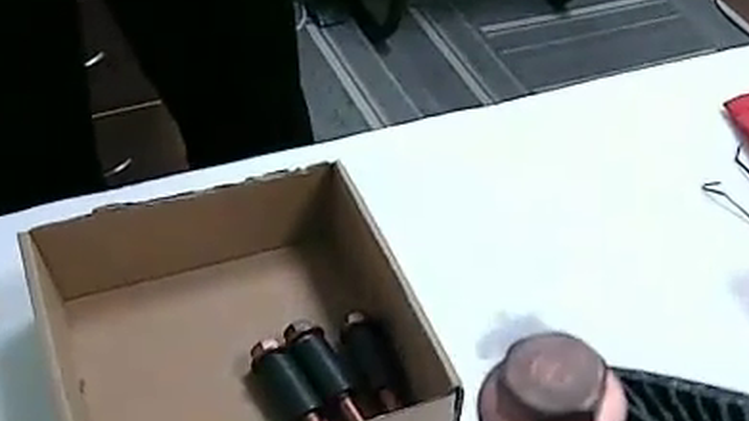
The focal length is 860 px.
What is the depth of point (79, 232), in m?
0.40
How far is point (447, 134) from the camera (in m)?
0.53
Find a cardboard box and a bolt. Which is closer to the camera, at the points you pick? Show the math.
Cardboard box: pixel (156, 295), depth ≈ 43.7 cm
Bolt: pixel (550, 376), depth ≈ 12.5 cm
Comparison: 12.5 < 43.7
Closer to the camera: bolt
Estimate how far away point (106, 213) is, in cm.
40.2
